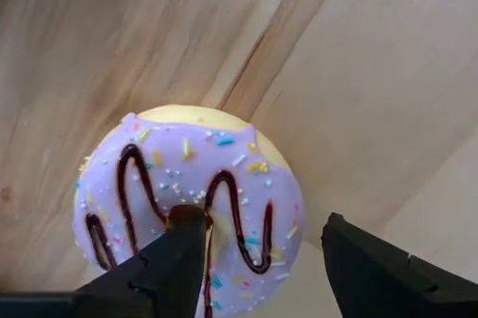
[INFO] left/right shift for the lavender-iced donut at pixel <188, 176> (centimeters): left 3
